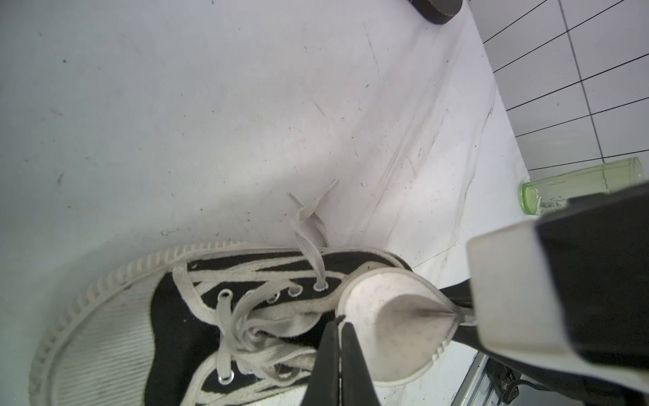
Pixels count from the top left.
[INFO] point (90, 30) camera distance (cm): 14.7
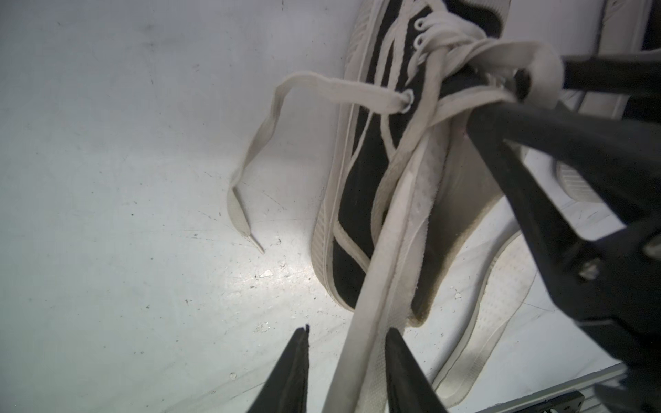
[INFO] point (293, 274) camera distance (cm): 19.2
